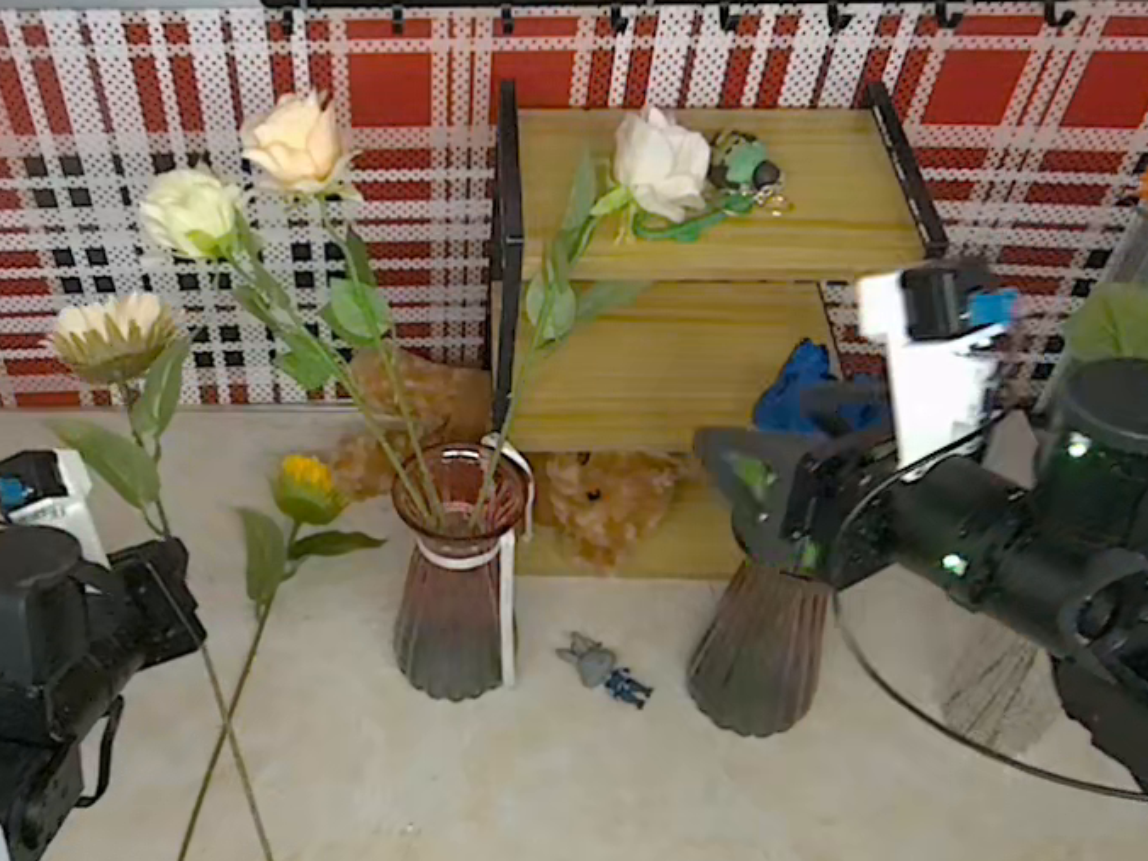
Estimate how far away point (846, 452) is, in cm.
55.1
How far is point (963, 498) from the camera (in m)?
0.560
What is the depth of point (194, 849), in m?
0.949
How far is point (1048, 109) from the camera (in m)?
1.030
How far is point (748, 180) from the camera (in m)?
0.901
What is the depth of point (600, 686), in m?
1.031
